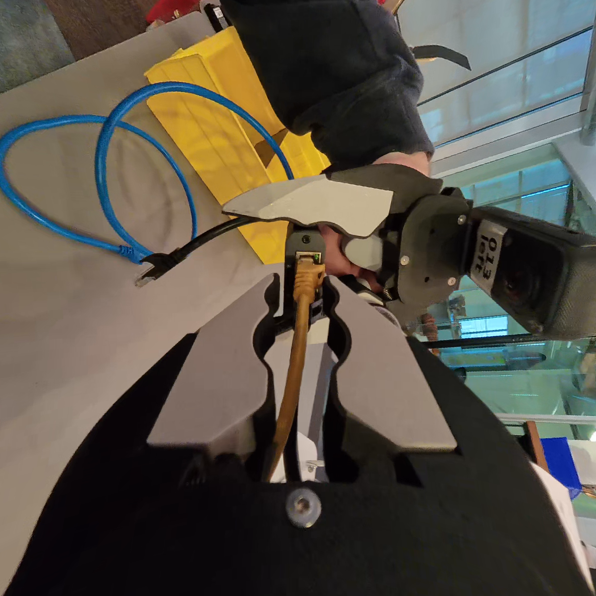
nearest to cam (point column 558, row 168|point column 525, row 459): point column 525, row 459
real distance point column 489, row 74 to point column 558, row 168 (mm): 1920
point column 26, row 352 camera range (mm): 221
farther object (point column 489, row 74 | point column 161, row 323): point column 489, row 74
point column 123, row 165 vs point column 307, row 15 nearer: point column 307, row 15
